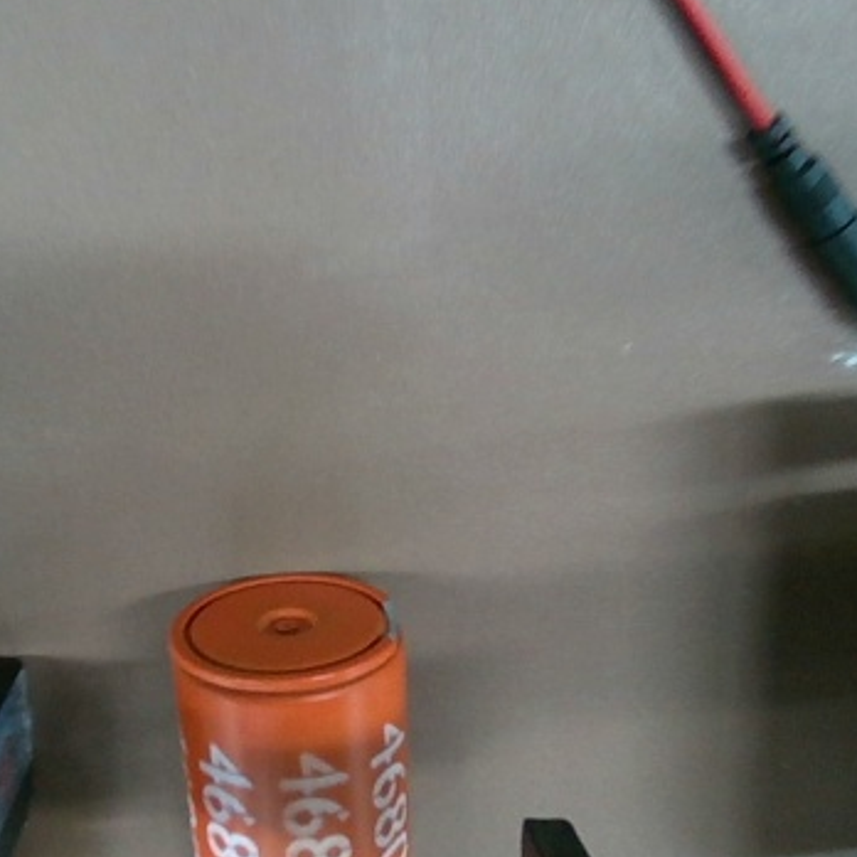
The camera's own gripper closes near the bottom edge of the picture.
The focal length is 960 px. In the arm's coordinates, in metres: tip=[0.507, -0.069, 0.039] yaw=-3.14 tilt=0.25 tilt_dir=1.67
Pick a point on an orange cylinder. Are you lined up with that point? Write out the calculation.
Orange cylinder: pixel (289, 663)
Where the gripper would land: (247, 802)
Gap right in the picture ≈ 0.008 m
Gap up in the picture ≈ 0.025 m
Picture right, in the arm's axes = (cos(yaw), sin(yaw)) = (cos(-3.14), sin(-3.14)) = (-1.000, -0.002)
Picture up, in the arm's axes = (-sin(yaw), cos(yaw)) = (0.002, -1.000)
Move = gap right × picture right + gap up × picture up = 0.008 × (-1.000, -0.002) + 0.025 × (0.002, -1.000) = (-0.008, -0.025) m
Target = tip + move = (0.507, -0.069) + (-0.008, -0.025) = (0.499, -0.094) m
Length of the move = √((-0.008)² + (-0.025)²) = 0.026 m
Lined up (within 0.02 m)? 0.026 ≥ 0.02, so no
